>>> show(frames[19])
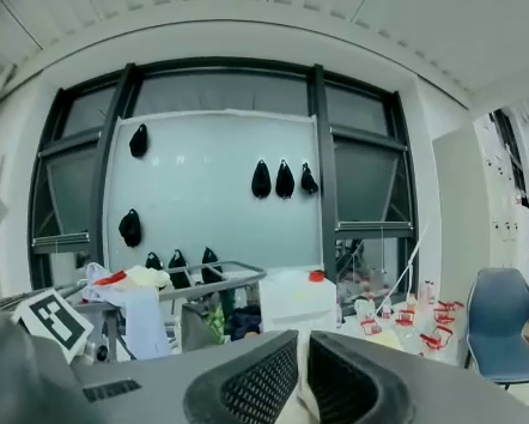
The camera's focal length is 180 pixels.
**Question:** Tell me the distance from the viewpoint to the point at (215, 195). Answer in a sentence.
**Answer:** The photo places the point at (215, 195) at a depth of 1.28 metres.

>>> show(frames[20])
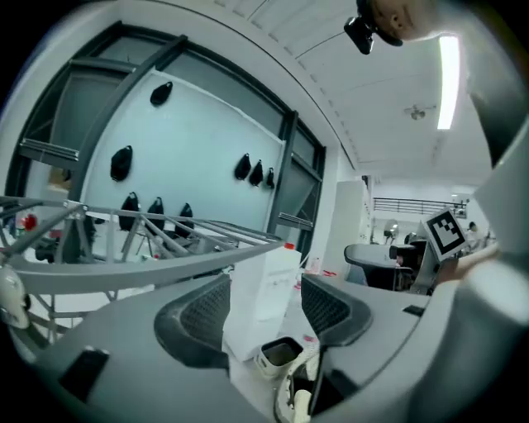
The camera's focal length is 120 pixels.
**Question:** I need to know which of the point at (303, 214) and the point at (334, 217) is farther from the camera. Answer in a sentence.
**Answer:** In terms of distance to the camera, between the point at (303, 214) and the point at (334, 217) the larger belongs to the point at (303, 214).

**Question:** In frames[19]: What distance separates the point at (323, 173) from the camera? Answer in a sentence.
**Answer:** Measured from the camera, the point at (323, 173) is 1.25 metres away.

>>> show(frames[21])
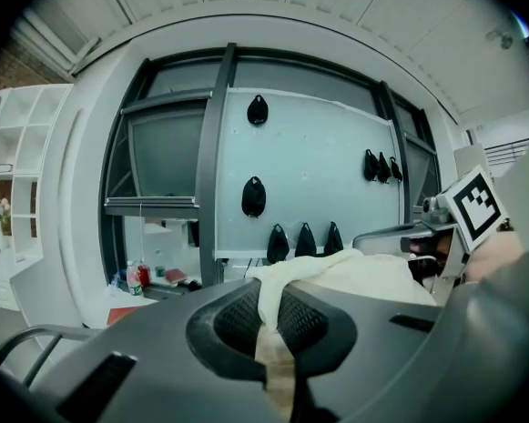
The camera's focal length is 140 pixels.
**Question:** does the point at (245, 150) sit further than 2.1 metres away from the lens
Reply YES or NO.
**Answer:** NO

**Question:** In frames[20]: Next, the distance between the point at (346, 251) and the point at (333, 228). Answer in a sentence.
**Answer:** The distance separating the point at (346, 251) and the point at (333, 228) is roughly 1.72 metres.

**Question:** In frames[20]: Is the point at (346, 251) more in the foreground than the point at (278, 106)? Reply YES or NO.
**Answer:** YES

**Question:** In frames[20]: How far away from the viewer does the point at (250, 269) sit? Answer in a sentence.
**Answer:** From where the picture was taken, the point at (250, 269) is about 0.62 metres away.

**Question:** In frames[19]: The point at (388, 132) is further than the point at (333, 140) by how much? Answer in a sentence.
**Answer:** Subtracting the depth of the point at (333, 140) from that of the point at (388, 132) gives 0.25 metres.

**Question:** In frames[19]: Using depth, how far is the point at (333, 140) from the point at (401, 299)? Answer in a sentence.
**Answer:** Going straight from the point at (333, 140) to the point at (401, 299) covers 1.55 metres.

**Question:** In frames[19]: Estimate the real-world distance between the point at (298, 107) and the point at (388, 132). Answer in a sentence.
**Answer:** The 3D distance between the point at (298, 107) and the point at (388, 132) comes to 0.99 metres.

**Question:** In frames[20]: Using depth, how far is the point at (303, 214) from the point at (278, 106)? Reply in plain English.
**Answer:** Straight-line distance, the point at (303, 214) to the point at (278, 106): 1.66 metres.

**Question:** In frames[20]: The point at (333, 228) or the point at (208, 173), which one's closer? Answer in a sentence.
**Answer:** The point at (208, 173) and the point at (333, 228) differ in depth, and the closer of them is the point at (208, 173).

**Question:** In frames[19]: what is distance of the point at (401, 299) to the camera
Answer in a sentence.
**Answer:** The point at (401, 299) is at a depth of 1.22 metres.

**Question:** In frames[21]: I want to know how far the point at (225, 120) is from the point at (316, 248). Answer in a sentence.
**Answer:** The straight-line distance between the point at (225, 120) and the point at (316, 248) is 1.11 metres.

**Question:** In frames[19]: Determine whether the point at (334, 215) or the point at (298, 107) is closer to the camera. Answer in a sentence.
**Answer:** Looking at the point at (334, 215) and the point at (298, 107), the camera sits closer to the point at (334, 215).

